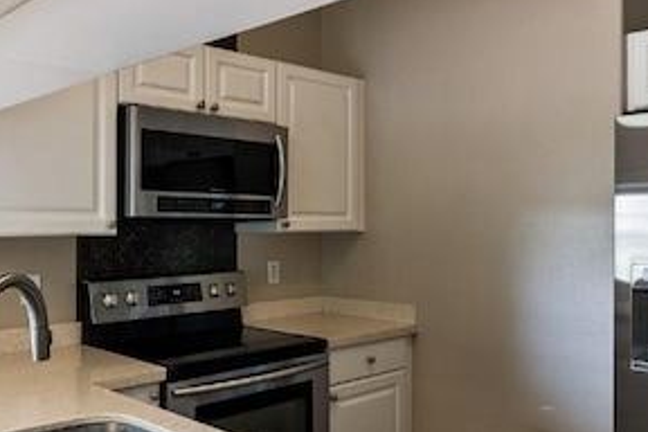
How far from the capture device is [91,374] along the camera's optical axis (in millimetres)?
2142

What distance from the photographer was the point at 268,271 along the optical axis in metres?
3.42

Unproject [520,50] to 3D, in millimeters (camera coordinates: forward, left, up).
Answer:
(2887, -811, 670)

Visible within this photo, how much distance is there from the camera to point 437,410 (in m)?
3.09

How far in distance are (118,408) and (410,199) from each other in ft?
6.24

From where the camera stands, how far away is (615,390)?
2.43 m

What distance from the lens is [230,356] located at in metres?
2.43

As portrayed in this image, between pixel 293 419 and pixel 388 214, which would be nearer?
pixel 293 419

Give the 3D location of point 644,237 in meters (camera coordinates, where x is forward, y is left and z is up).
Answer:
(2.36, -1.11, -0.08)

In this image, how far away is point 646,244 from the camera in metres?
2.35

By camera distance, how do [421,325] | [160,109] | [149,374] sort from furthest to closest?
[421,325], [160,109], [149,374]

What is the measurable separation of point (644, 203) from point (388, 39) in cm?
155

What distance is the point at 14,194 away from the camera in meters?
2.24

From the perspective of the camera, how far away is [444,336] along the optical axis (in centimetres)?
309

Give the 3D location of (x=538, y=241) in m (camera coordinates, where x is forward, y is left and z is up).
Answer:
(2.77, -0.87, -0.11)

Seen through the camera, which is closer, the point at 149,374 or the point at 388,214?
the point at 149,374

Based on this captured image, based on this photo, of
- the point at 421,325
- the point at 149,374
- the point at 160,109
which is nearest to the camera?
the point at 149,374

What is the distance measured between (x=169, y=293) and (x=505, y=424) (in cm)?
153

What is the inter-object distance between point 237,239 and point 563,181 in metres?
1.49

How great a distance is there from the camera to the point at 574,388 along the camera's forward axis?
261 cm

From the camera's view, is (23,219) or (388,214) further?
(388,214)

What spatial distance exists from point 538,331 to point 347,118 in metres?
1.39

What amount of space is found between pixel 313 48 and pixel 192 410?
2.13m
